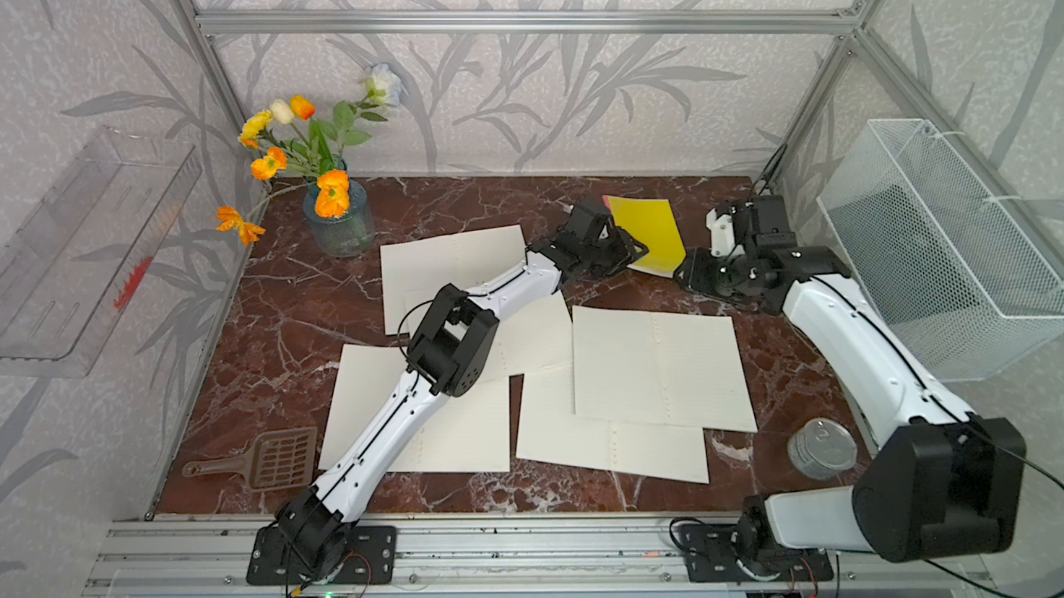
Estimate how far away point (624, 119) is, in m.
1.165
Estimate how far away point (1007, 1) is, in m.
0.714
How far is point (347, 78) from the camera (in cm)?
107.4
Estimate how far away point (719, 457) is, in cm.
83.9
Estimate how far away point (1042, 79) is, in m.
0.665
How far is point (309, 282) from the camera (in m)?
1.053
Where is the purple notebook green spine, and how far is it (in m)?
(668, 368), 0.929 m
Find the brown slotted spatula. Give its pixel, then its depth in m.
(303, 443), 0.847 m
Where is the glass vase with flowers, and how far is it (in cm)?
(297, 144), 95.9 cm
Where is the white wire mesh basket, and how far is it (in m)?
(979, 309), 0.607 m
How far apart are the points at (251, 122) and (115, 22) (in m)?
0.230
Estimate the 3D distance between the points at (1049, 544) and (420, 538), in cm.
80.9
